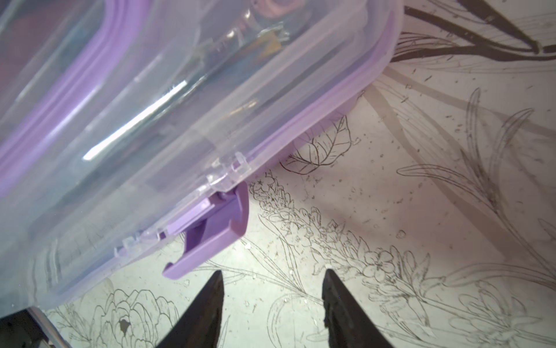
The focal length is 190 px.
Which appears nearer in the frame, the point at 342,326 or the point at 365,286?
the point at 342,326

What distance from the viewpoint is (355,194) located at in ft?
0.50

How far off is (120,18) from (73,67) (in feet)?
0.07

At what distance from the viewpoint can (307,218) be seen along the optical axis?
0.16 m

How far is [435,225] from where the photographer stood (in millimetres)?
137

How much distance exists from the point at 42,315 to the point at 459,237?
1.486 feet

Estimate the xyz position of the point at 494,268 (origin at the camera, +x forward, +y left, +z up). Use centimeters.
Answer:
(12.7, -14.5, -6.0)

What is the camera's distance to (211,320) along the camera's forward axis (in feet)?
0.26

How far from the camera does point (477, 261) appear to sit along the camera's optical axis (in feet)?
0.42

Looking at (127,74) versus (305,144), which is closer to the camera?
(127,74)

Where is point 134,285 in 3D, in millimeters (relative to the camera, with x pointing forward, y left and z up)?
(208, 148, -115)

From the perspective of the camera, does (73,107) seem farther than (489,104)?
No

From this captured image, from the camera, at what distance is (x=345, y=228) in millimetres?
153

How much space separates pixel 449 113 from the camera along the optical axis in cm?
13.7

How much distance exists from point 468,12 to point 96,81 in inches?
8.74

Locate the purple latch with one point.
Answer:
(210, 235)

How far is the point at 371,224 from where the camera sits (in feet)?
0.48
